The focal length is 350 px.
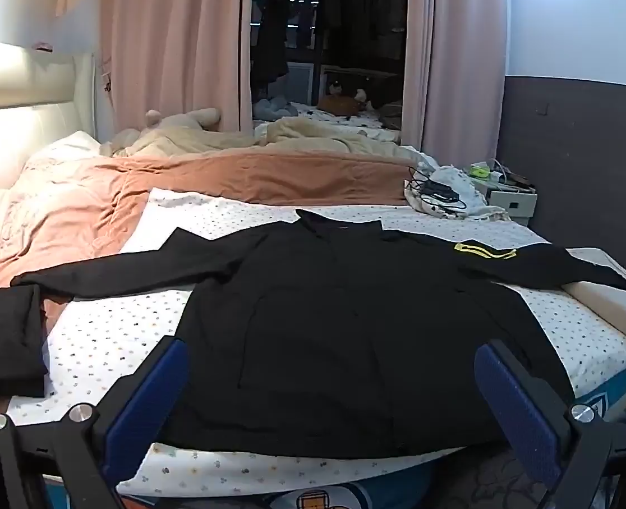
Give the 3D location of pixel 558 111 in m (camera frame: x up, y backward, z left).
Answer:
(0.777, -1.415, -1.356)

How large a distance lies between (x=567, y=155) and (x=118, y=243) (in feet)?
6.628

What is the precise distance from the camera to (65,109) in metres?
1.271

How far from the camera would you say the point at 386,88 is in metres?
2.155

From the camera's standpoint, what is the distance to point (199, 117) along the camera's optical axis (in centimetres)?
162.3

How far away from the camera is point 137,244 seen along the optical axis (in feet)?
2.524

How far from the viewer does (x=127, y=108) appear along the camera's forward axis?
1.585 m

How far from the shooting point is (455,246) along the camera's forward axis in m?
0.796

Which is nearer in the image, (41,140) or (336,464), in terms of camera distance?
(336,464)

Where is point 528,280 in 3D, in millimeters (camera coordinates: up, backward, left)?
(-58, -594, -434)

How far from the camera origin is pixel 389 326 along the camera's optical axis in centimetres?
48.1

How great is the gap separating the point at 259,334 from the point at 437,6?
1.933 meters

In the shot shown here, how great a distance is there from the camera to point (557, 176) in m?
1.496

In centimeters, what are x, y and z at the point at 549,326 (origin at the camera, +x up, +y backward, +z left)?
(-12.5, -46.4, -39.2)

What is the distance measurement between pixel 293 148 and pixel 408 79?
0.970 m

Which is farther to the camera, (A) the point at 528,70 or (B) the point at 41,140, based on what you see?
(A) the point at 528,70

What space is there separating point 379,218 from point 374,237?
0.610 ft

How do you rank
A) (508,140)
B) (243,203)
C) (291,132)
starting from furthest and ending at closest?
(508,140) → (291,132) → (243,203)

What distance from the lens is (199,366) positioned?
0.389m

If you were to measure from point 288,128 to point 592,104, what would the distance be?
61.28 inches

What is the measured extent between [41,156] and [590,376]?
1.666 m

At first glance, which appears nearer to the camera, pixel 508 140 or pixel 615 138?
pixel 615 138

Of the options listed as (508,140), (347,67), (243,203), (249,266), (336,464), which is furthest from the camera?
(347,67)
